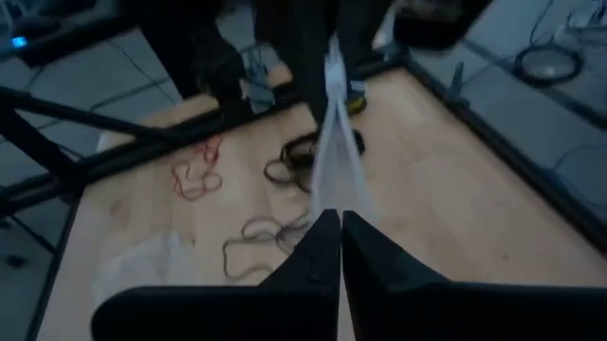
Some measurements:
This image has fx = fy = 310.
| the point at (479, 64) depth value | 68.4 in |
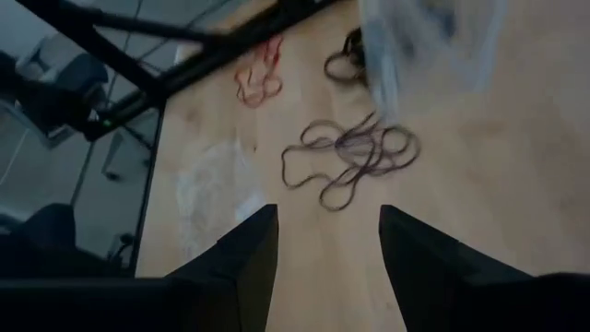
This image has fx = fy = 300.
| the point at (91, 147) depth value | 95.9 in |
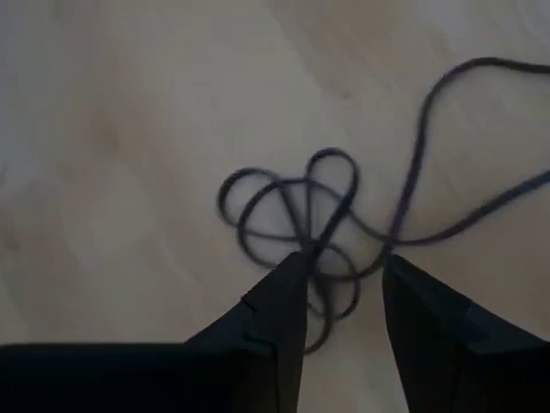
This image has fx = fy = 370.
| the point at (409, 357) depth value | 3.1 in |
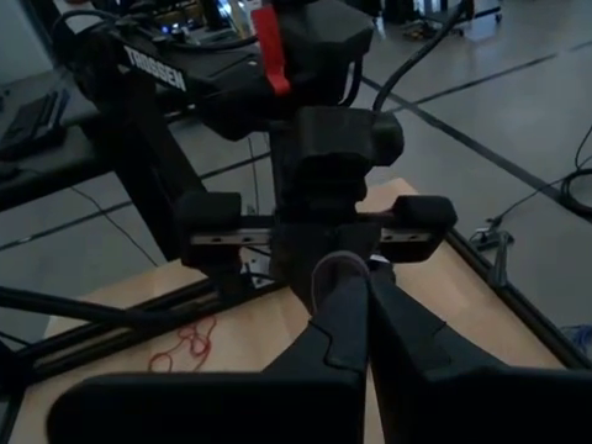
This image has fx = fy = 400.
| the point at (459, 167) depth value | 82.6 in |
